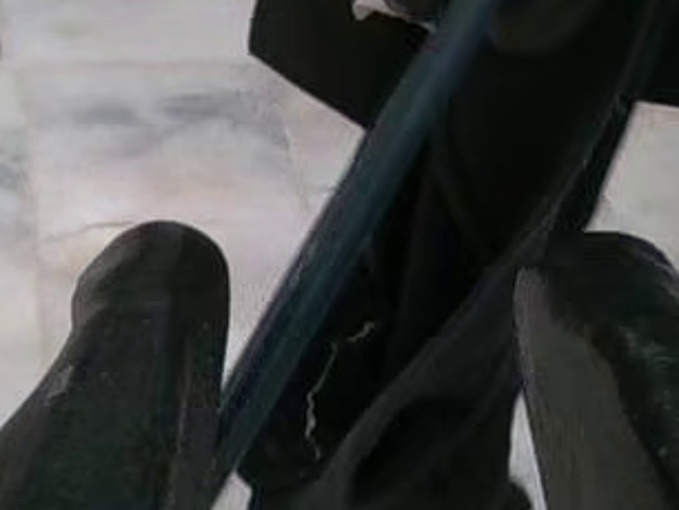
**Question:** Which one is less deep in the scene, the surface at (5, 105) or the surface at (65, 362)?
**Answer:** The surface at (65, 362).

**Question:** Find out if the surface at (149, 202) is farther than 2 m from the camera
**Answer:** No.

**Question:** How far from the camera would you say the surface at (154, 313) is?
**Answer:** About 0.076 m.

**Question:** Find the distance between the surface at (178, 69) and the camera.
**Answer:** About 1.041 m.

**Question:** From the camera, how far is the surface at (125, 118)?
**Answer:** About 1.002 m.

